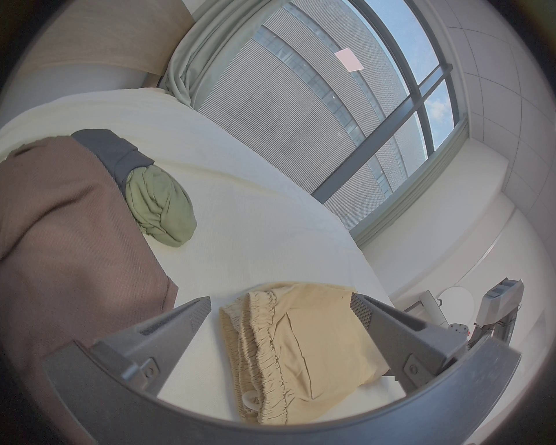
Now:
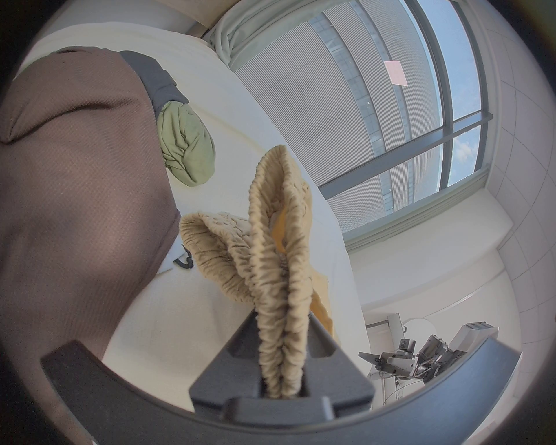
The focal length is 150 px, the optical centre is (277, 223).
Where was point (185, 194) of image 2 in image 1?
[172, 257]
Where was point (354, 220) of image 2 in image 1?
[357, 213]
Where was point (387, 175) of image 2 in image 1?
[374, 159]
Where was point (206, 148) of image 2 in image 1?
[181, 205]
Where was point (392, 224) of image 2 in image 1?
[395, 206]
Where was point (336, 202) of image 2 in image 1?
[334, 202]
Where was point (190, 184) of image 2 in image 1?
[175, 245]
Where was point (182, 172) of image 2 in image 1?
[164, 236]
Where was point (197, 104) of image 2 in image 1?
[164, 157]
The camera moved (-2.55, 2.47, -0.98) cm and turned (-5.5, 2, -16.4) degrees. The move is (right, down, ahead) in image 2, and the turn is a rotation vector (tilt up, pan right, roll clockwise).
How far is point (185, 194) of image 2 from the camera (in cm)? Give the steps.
Match in image 1: (172, 257)
Lens distortion: too large to triangulate
Depth by eye ≈ 17.5 cm
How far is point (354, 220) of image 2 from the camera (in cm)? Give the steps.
Match in image 1: (357, 213)
Lens distortion: small
With the camera's turn undone = (357, 213) rotated by (5.5, -2, 16.4) degrees = (352, 221)
Shift in x = 352 − 354 = -2 px, too small to triangulate
Depth by eye ≈ 176.5 cm
